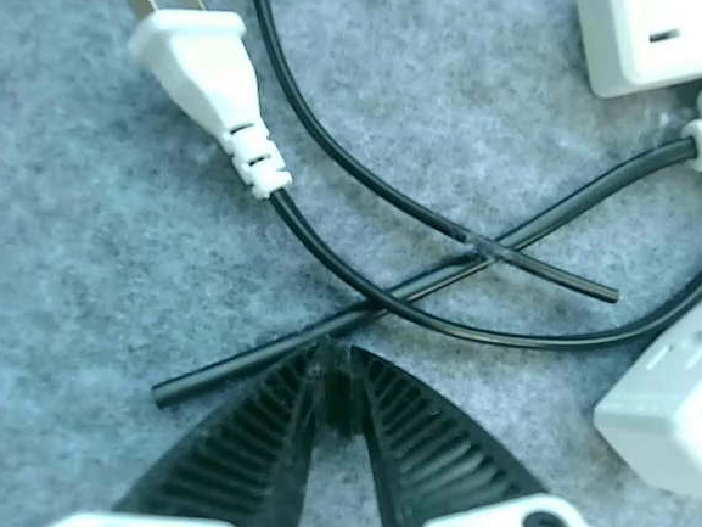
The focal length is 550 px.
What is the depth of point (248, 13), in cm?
12.5
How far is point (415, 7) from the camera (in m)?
0.130
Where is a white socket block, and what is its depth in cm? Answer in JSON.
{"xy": [680, 418], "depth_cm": 9.5}
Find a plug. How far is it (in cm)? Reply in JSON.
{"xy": [191, 46], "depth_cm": 10.5}
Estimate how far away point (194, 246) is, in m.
0.118
